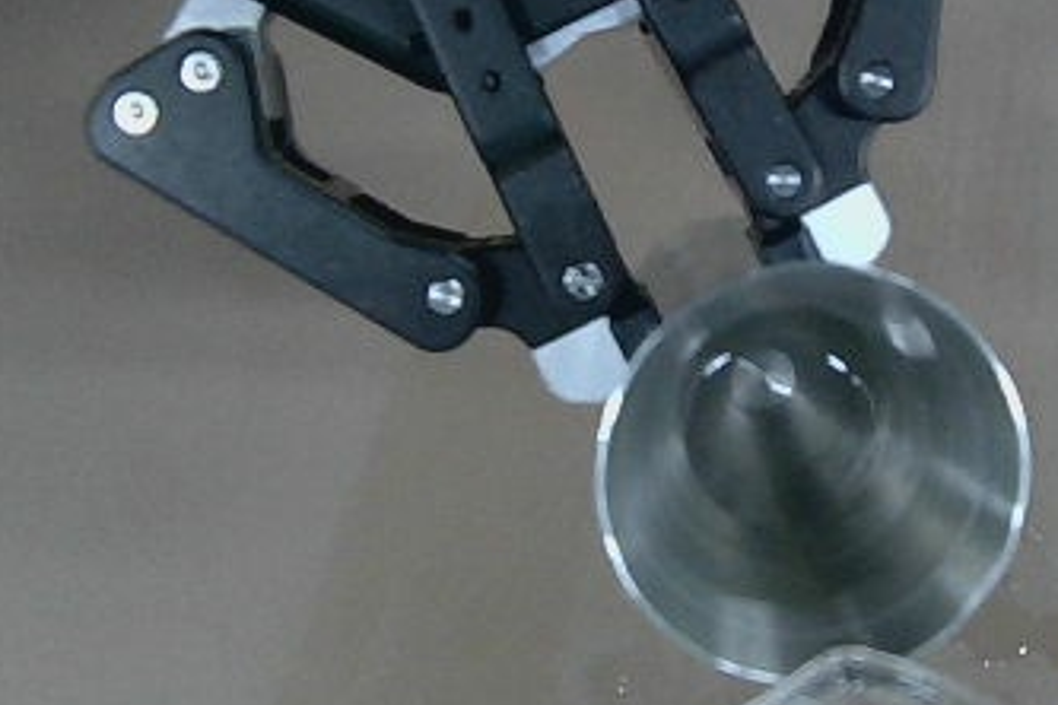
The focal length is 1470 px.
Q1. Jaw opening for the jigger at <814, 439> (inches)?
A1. 1.9 in

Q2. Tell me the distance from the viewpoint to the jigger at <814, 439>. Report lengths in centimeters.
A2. 19.2 cm

